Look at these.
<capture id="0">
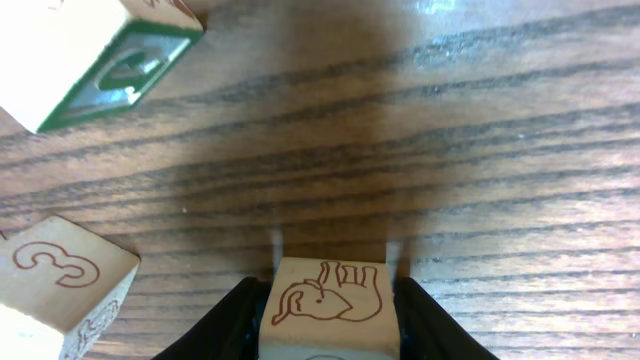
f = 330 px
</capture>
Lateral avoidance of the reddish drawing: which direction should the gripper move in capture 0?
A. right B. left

A.

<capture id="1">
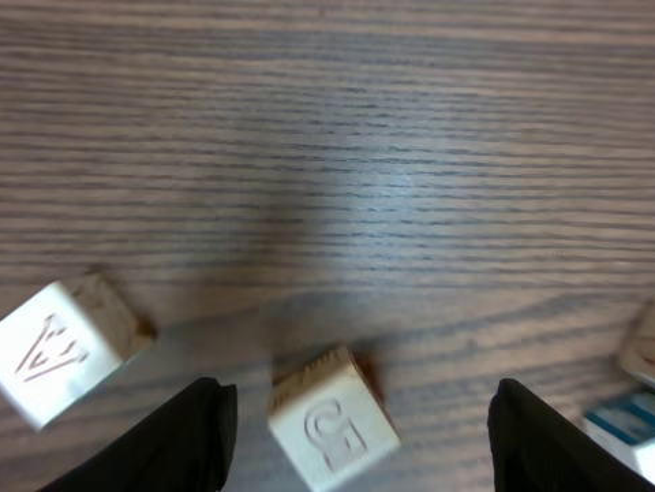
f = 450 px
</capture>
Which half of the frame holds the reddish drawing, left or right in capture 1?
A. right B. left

B.

